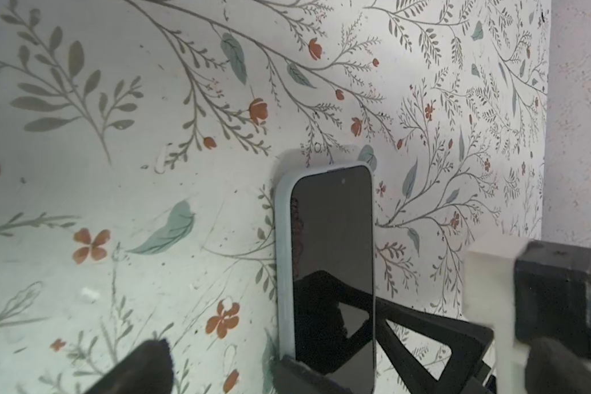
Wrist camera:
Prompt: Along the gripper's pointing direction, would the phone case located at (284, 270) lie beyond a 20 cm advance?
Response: Nope

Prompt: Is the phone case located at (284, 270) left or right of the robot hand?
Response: Left

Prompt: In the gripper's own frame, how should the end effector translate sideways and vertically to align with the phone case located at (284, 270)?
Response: Left by 3.2 cm, down by 5.8 cm

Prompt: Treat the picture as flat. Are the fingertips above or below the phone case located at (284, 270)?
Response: Below

